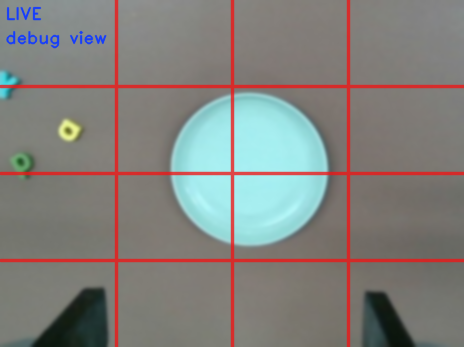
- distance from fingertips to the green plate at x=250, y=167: 41.1 centimeters
